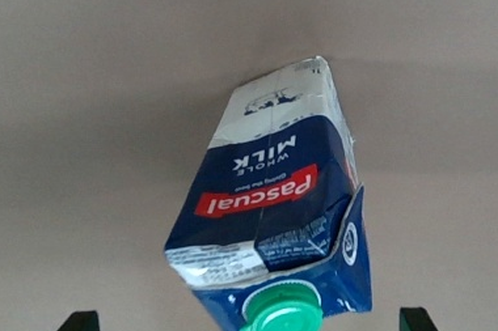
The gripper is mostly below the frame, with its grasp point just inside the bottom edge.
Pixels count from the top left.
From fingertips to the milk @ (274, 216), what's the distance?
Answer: 53mm
